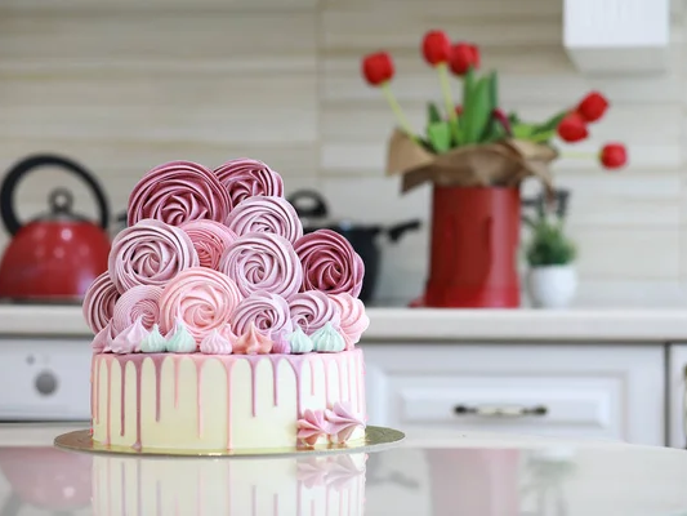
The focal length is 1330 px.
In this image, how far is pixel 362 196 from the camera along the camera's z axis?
2636 millimetres

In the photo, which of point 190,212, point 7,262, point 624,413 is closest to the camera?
point 190,212

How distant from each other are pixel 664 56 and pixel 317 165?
707 mm

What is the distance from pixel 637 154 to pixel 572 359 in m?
0.70

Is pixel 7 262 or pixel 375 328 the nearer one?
pixel 375 328

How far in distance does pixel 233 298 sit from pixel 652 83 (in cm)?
179

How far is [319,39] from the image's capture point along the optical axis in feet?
8.75

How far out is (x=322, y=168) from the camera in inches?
104

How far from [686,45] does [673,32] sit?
4cm

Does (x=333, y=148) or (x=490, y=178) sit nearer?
(x=490, y=178)

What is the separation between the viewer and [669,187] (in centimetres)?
256

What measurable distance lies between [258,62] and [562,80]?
610mm

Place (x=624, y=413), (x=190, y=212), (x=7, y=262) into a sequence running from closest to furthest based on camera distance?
(x=190, y=212), (x=624, y=413), (x=7, y=262)

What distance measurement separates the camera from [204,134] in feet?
8.81

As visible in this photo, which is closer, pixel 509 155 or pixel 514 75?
pixel 509 155

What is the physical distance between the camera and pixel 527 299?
2.52 metres

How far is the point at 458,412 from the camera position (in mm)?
2000

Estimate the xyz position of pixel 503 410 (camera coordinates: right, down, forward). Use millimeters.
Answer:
(239, 229, 1983)

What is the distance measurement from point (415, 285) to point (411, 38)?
490mm

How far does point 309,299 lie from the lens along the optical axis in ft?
3.17

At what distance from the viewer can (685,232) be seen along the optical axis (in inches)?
100

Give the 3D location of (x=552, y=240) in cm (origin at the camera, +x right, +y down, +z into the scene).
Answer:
(37, -3, 234)

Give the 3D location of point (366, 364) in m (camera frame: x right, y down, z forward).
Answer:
(0.04, 0.16, 2.04)
